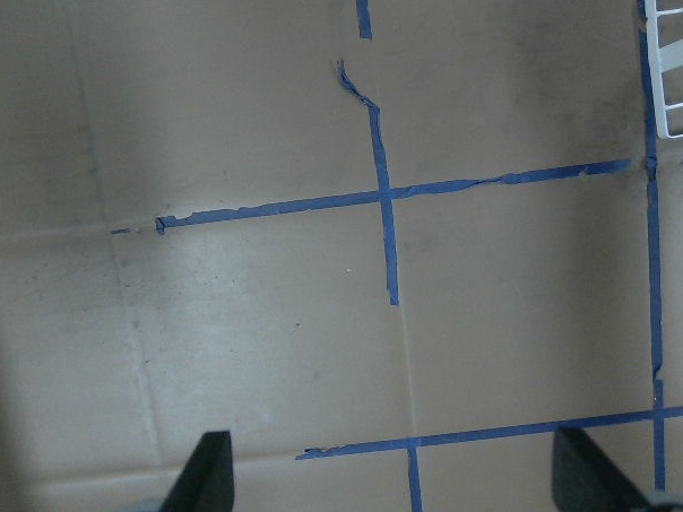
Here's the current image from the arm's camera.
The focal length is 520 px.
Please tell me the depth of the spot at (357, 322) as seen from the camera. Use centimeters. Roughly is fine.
~49 cm.
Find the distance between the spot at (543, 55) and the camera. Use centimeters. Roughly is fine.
~44 cm.
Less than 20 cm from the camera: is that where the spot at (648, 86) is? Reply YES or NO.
NO.
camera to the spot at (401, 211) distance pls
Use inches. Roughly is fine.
~18 in.
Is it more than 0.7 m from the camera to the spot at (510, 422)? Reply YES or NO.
NO.
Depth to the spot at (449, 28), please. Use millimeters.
~442 mm.
